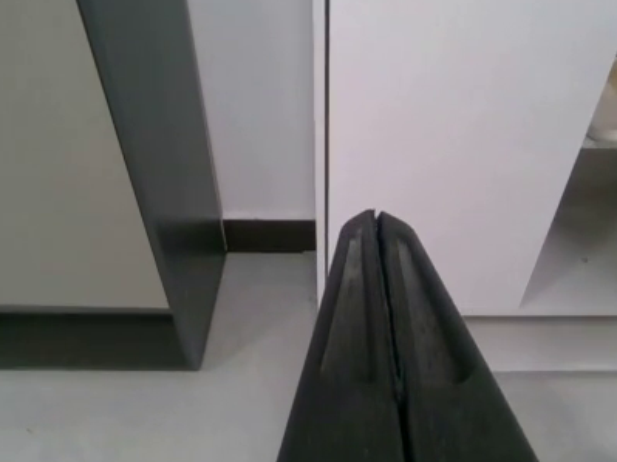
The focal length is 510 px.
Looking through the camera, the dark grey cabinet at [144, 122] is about 23.0 inches away.
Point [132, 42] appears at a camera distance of 21.6 inches.
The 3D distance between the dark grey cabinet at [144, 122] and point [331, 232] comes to 9.6 inches.
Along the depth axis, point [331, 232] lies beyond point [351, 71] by 4.7 inches.
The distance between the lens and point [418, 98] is 19.8 inches.
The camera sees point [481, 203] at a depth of 22.9 inches.
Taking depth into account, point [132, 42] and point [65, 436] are 22.1 inches apart.
